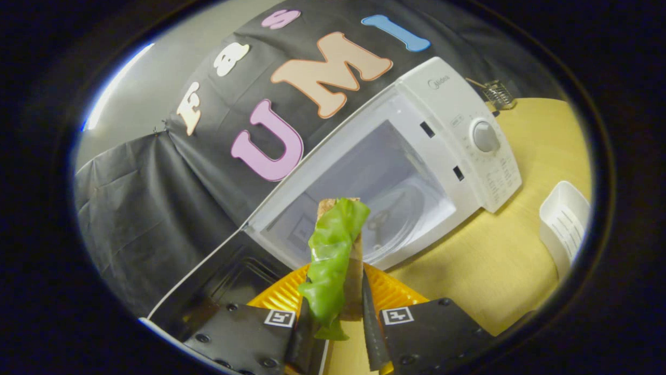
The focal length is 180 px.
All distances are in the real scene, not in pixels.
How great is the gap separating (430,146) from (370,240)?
9.31 inches

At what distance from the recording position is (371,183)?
49.2cm

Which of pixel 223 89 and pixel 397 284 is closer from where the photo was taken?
pixel 397 284

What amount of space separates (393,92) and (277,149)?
540 mm

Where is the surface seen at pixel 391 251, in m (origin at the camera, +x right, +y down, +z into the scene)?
(0.098, 0.120, 0.260)

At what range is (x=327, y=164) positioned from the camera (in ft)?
0.680

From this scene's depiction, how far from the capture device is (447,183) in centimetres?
19.2

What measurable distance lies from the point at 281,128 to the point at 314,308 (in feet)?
2.066

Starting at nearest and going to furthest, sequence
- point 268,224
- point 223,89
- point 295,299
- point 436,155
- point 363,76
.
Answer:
point 295,299, point 436,155, point 268,224, point 363,76, point 223,89

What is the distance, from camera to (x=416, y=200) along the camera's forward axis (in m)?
0.322

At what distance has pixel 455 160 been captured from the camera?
0.169 meters

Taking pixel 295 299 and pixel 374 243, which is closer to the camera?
pixel 295 299

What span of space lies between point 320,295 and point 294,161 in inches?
23.30

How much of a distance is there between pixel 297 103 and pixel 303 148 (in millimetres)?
189

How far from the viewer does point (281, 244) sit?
0.837ft

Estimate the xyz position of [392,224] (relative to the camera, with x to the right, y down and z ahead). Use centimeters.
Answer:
(11.7, 8.2, 31.8)

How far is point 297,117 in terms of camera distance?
22.00 inches

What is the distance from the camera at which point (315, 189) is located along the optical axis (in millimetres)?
521

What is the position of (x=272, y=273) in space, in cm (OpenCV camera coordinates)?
(-9.0, 14.4, 21.7)

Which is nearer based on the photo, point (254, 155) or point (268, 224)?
point (268, 224)

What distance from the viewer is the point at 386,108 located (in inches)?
6.70

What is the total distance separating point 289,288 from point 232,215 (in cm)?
89.8

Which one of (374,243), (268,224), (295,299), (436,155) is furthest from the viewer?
(374,243)
